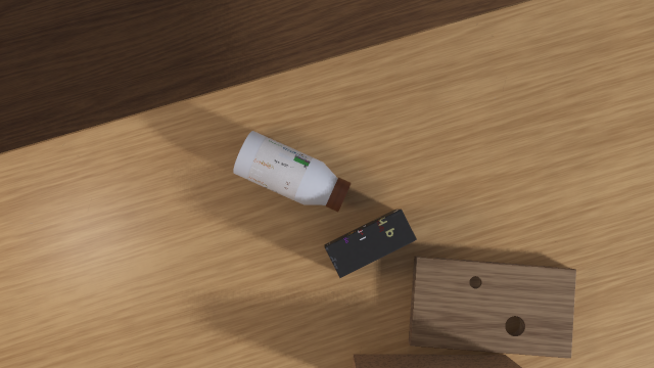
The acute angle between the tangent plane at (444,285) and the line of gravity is 90 degrees.
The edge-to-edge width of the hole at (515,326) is 19mm.
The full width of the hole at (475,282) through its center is 12mm.
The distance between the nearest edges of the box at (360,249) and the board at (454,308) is 18mm.
